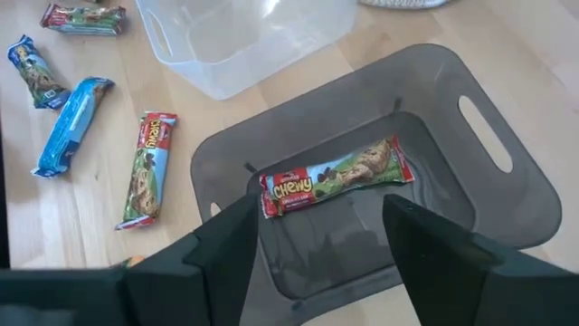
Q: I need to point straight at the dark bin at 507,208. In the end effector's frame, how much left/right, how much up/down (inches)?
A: Right: 5.4 inches / down: 1.6 inches.
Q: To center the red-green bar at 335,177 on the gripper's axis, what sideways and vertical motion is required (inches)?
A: Right: 1.1 inches / down: 1.6 inches.
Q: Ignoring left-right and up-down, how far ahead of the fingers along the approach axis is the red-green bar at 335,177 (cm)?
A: 12.8 centimeters.
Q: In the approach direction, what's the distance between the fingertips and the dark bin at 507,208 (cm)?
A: 7.5 centimeters.
